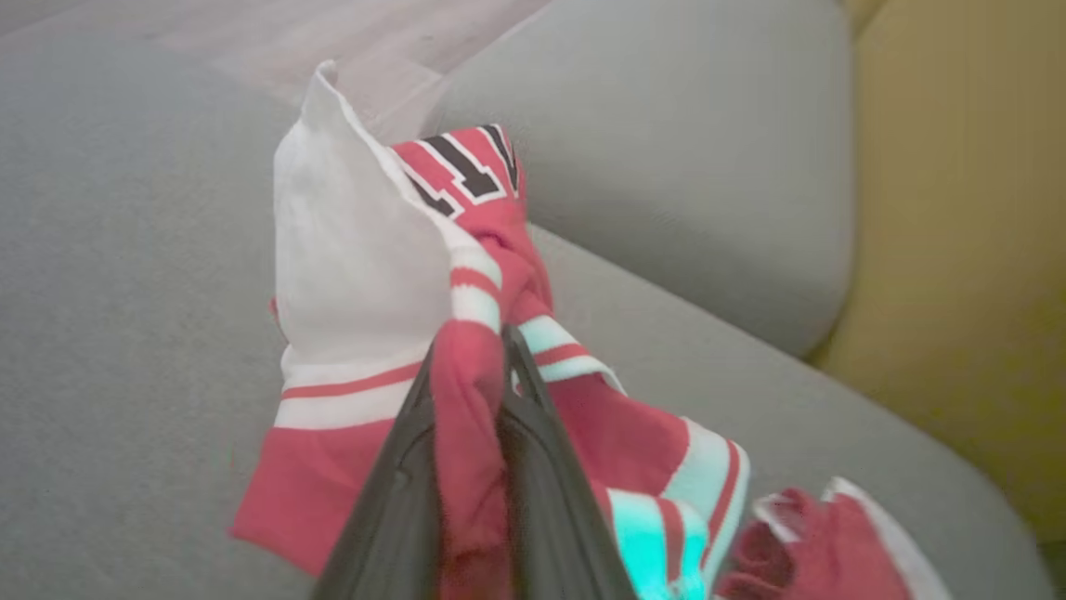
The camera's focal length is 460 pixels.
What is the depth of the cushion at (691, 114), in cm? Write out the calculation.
Real span: about 52.0 cm
Edge pixels: (520, 27), (853, 197)
Span in pixels = sqrt((853 - 520)^2 + (197 - 27)^2) = 374 px
Distance = focal length * real span / span in pixels = 460 * 52.0 / 374 = 64.0 cm
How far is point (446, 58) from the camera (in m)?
1.282
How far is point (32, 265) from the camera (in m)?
0.301
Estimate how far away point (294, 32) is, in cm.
123.3
